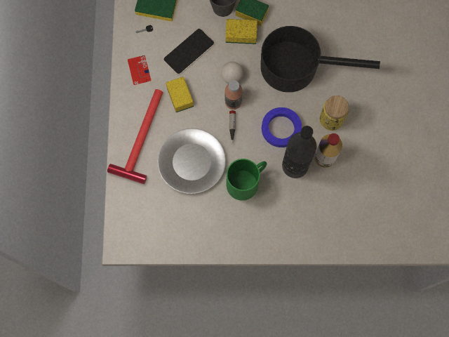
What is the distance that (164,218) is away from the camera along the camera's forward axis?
1.964 metres

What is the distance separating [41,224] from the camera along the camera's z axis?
78.80 inches

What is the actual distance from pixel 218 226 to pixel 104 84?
1.044m

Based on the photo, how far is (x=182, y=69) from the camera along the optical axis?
2078mm

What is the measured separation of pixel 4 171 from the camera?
65.78 inches

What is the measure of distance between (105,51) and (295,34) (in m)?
1.005

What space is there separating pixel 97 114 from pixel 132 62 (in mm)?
678

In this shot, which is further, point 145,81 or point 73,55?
point 73,55

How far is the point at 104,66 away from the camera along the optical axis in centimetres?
278.0

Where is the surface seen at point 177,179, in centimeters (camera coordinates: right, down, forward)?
(-13.2, 3.1, 198.6)

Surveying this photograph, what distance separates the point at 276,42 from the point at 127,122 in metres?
0.502

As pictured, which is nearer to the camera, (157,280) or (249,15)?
(249,15)

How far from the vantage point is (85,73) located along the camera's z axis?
8.644ft

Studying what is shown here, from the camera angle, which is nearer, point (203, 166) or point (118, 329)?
point (203, 166)

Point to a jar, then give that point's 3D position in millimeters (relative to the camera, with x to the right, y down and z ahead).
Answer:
[334, 112], at (302, -154, 1933)

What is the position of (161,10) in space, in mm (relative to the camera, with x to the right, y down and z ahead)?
(-191, -476, 2112)

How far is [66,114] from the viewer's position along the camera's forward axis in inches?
91.75

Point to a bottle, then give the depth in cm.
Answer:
(328,150), 187.8 cm

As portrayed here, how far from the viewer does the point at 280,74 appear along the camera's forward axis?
2.079 meters
